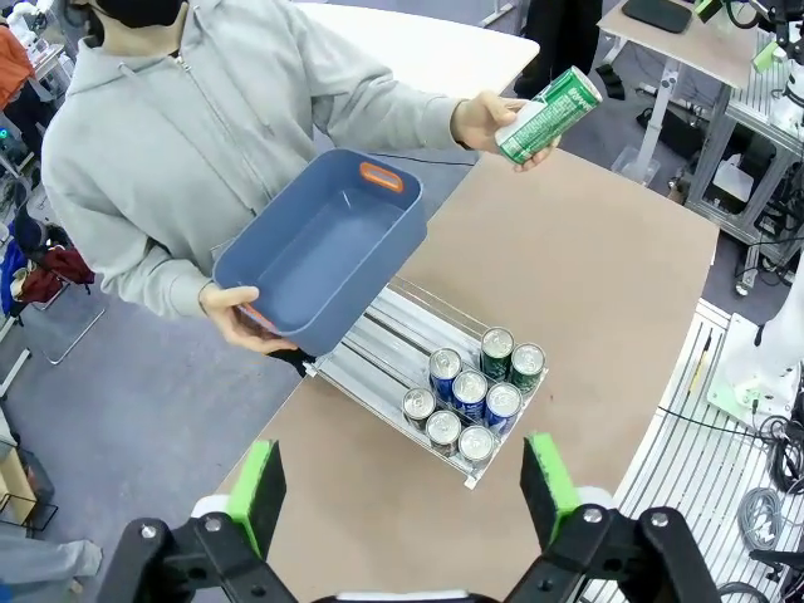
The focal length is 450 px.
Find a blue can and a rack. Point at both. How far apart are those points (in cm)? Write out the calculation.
Blue can: pixel (470, 386), depth ≈ 65.2 cm
Rack: pixel (381, 358), depth ≈ 84.1 cm
Offset across the image ≈ 14.1 cm
Depth offset = 84.1 − 65.2 = 18.9 cm
Straight-line distance = √(offset across the image² + depth offset²) = √(14.1² + 18.9²) = 23.6 cm
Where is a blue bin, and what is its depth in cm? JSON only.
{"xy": [322, 250], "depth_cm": 70.3}
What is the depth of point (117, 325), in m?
2.085
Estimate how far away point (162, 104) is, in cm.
51.8
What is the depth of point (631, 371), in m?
0.763
